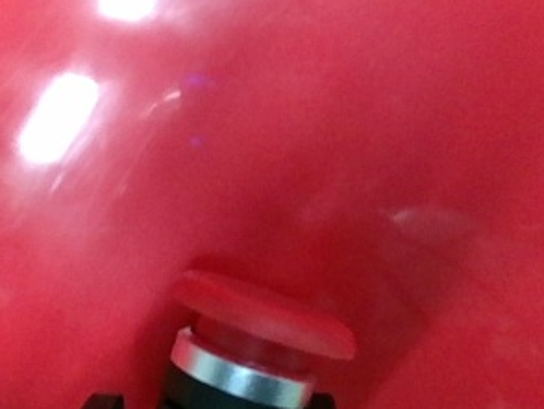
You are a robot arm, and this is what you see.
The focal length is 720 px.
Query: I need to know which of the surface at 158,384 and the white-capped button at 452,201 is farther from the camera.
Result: I don't see a white-capped button.
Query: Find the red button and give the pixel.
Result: 245,378
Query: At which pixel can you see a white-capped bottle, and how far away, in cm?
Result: No white-capped bottle in view, so I can't say.
